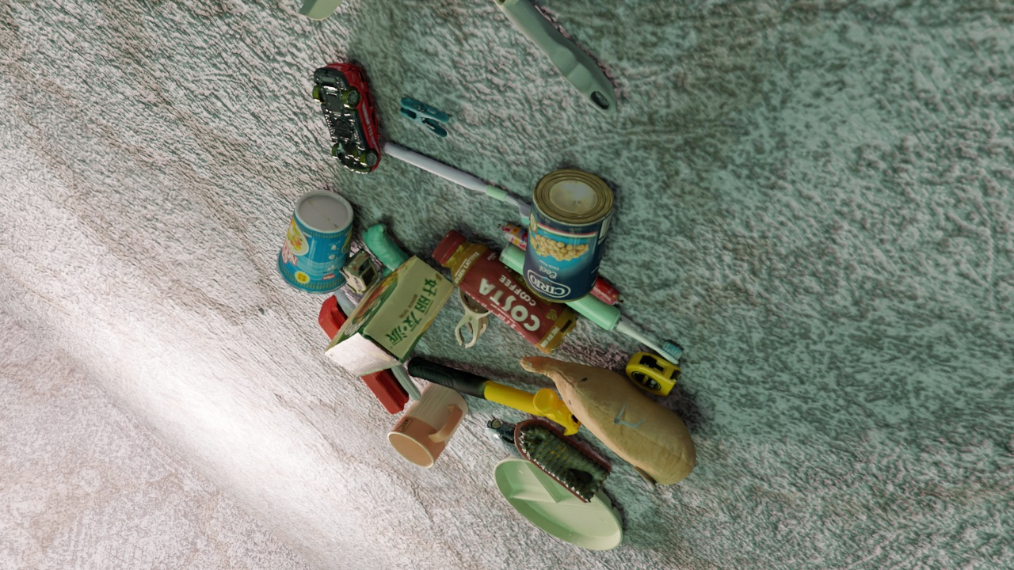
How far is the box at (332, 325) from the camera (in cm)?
107.8
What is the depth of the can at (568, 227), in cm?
69.1
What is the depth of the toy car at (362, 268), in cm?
93.3
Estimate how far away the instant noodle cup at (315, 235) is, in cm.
92.1
